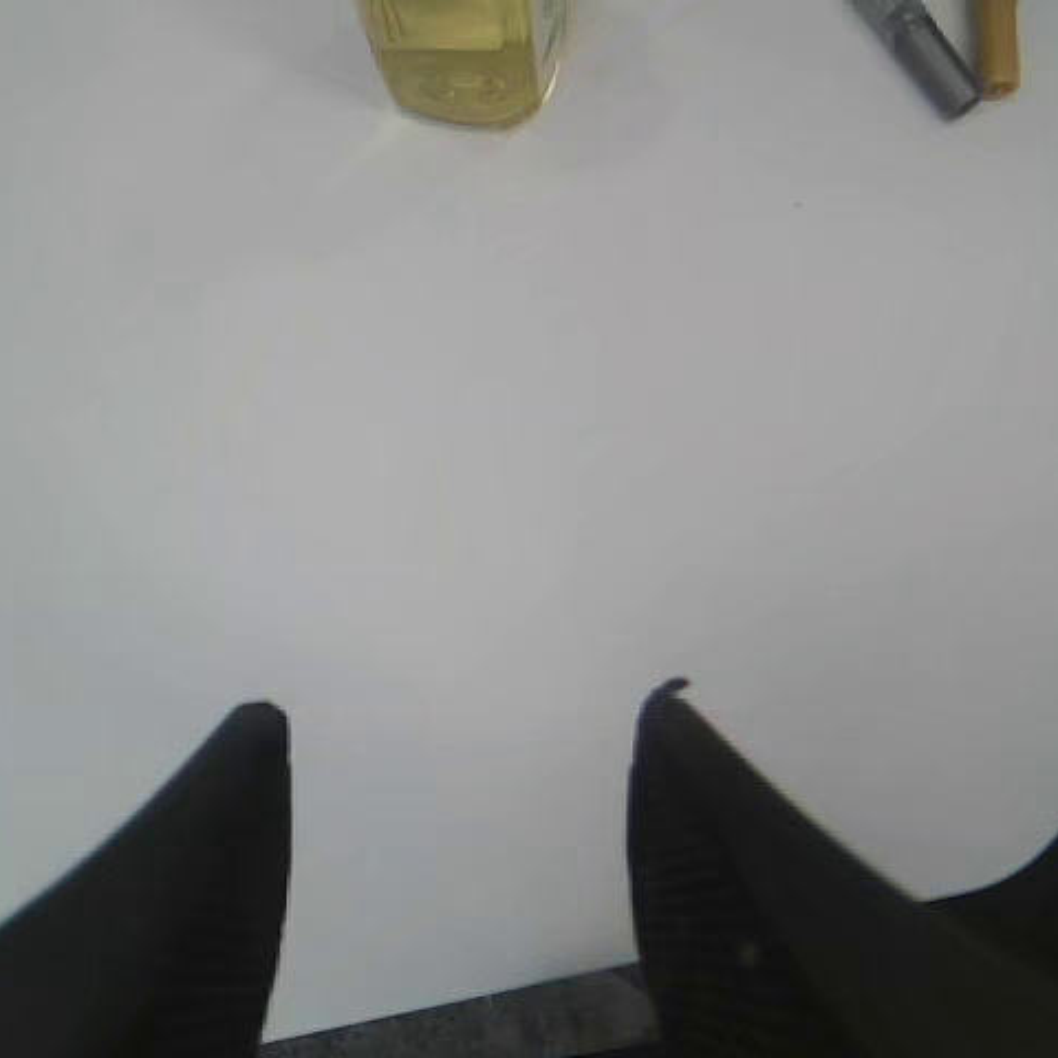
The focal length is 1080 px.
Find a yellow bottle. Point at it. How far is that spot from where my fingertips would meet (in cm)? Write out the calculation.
Where the fingertips would meet: at (457, 777), depth ~ 12.0 cm
Yellow bottle: at (463, 60), depth ~ 35.6 cm
Forward = object depth - fingertip depth = 35.6 - 12.0 = 23.6 cm
Right of the fingertips ~ 0.6 cm
Down from the fingertips ~ -17.3 cm
Straight-line distance = sqrt(forward**2 + right**2 + down**2) = sqrt(23.6**2 + 0.6**2 + (-17.3)**2) = 29.3 cm
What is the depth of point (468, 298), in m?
0.378
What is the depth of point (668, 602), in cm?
35.2
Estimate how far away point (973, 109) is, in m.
0.362
